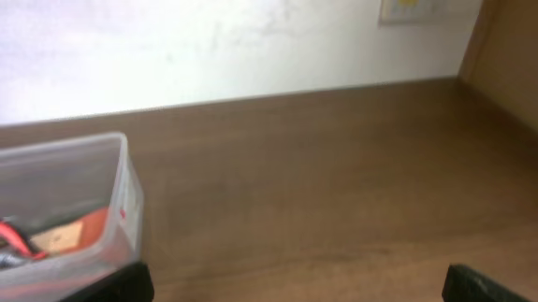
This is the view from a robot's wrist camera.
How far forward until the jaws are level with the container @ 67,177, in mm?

274 millimeters

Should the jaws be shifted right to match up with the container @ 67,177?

no

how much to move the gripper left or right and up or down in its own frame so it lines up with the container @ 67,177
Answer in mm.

298 millimeters left and 102 millimeters down

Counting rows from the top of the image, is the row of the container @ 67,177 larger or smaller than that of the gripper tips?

smaller

